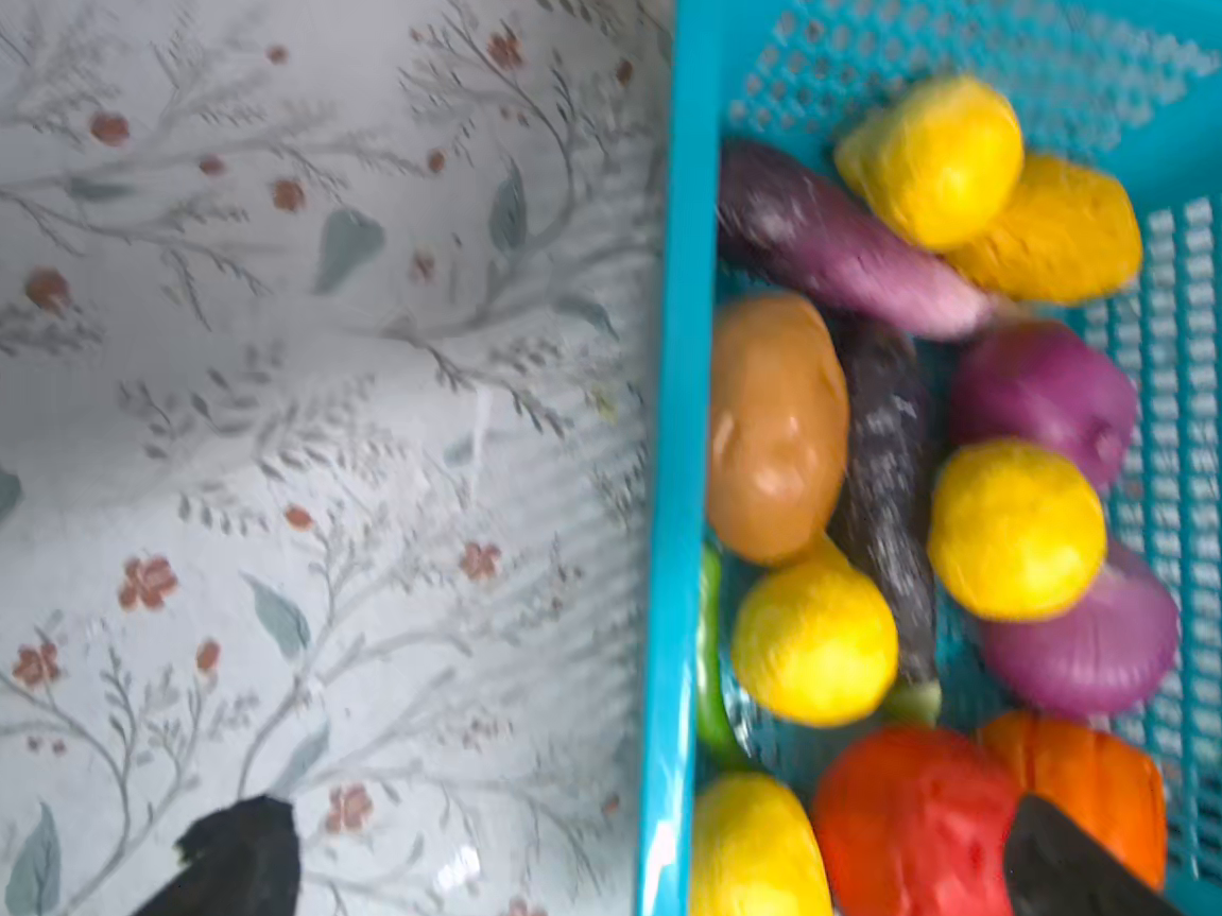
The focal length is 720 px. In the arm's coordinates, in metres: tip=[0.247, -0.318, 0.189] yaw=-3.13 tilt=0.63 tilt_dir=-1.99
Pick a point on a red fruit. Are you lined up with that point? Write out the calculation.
Red fruit: at (917, 805)
Going straight down, the gripper lands at: (498, 630)
Error right in the picture: about 0.126 m
Error up in the picture: about -0.049 m
Picture right, in the arm's axes = (cos(yaw), sin(yaw)) = (cos(-3.13), sin(-3.13)) = (-1.000, -0.012)
Picture up, in the arm's axes = (-sin(yaw), cos(yaw)) = (0.012, -1.000)
Move = error right * picture right + error up * picture up = 0.126 * (-1.000, -0.012) + (-0.049) * (0.012, -1.000) = (-0.127, 0.047) m
Target = tip + move = (0.247, -0.318) + (-0.127, 0.047) = (0.120, -0.271) m
Distance to move = sqrt((-0.127)^2 + 0.047^2) = 0.135 m
Lined up (within 0.02 m)? 0.135 >= 0.02, so no
